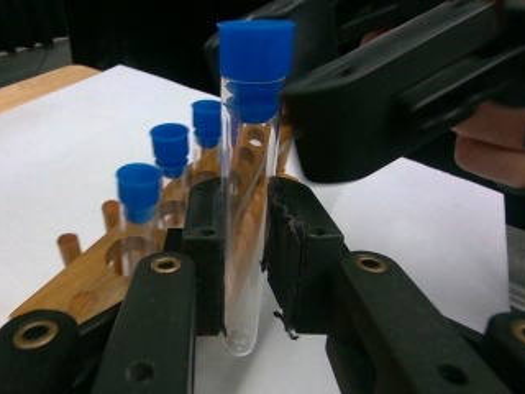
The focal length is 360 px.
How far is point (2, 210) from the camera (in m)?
0.281
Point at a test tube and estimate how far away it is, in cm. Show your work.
Location: (136, 174)
Opposite edges: (122, 219), (155, 219)
Size in the image = 155 - 122 = 33 px
Real size ~ 1.3 cm
Depth = focal length * real size / size in the image = 360 * 1.3 / 33 = 14.2 cm
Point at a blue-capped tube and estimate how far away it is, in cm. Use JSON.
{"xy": [168, 135], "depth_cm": 14.6}
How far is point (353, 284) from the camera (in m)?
0.064
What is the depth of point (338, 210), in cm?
31.5
